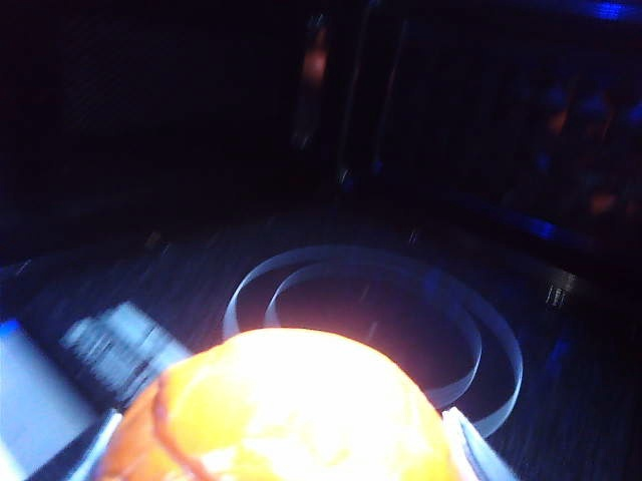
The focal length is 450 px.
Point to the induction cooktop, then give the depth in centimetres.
no induction cooktop visible
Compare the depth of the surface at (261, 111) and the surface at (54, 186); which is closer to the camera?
surface at (54, 186)
